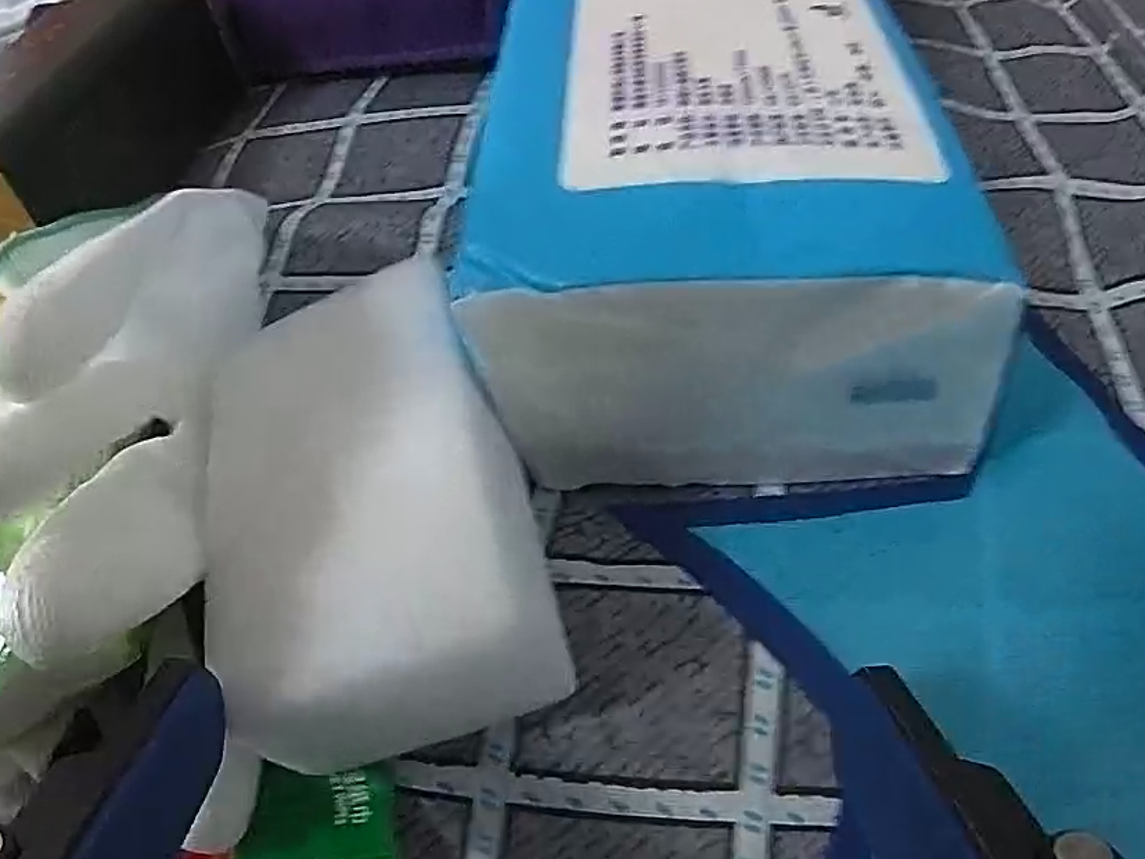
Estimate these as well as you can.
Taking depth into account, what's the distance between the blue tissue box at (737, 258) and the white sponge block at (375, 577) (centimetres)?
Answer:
7.0 cm
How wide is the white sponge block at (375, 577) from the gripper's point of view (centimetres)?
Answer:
5.2 cm
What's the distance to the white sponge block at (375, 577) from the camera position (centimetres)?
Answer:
12.4 cm
